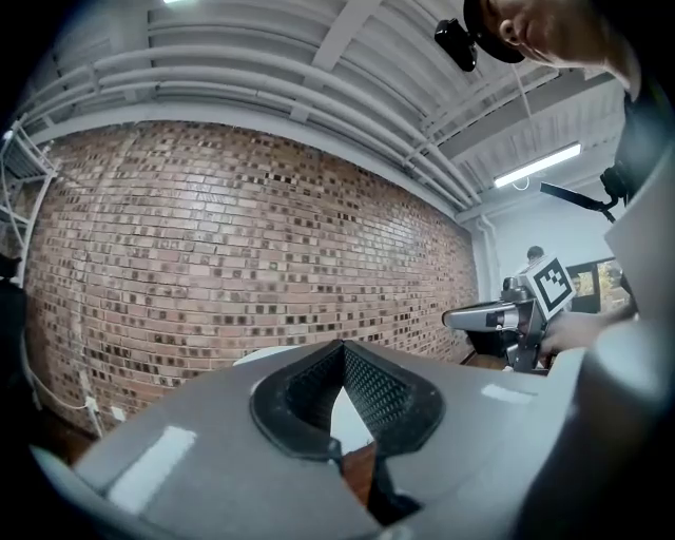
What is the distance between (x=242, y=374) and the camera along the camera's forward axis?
54mm

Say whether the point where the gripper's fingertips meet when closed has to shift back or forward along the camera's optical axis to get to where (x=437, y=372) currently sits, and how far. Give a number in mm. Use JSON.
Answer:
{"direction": "back", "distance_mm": 53}

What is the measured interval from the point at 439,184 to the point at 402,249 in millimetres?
1309

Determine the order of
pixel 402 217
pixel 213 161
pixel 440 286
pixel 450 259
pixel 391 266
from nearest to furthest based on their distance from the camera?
pixel 213 161, pixel 391 266, pixel 402 217, pixel 440 286, pixel 450 259

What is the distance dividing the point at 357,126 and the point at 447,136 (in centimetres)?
92.6

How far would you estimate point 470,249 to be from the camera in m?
2.628

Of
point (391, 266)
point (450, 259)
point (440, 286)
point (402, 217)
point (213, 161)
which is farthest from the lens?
point (450, 259)

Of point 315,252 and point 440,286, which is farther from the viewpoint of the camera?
point 440,286

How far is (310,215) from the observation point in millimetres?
1033

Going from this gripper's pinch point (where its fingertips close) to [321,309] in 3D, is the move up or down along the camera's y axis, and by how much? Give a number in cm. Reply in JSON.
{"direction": "down", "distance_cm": 21.6}

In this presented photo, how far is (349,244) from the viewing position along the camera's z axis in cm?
115.4

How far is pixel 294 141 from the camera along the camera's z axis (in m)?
1.066

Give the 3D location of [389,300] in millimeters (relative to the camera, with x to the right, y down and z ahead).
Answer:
(406, 278, 1258)

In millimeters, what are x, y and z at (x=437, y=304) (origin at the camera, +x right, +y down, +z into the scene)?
(1106, 435, 1626)

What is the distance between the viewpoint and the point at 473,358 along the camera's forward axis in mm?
2015

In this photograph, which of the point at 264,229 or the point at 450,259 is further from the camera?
the point at 450,259

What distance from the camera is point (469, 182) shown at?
208.0 cm

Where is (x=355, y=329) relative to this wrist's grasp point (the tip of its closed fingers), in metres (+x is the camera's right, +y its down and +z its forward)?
(0.102, 0.388, 0.949)

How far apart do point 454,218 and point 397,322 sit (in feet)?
7.433

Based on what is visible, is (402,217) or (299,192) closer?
(299,192)

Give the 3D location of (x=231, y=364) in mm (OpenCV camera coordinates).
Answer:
(-567, 514, 658)

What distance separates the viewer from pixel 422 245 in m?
1.650

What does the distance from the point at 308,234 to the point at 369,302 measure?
65.2 cm

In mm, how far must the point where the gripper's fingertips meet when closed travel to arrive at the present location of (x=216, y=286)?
872

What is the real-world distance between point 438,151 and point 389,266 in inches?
51.52

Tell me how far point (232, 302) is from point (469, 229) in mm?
3886

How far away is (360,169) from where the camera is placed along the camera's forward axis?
1367 millimetres
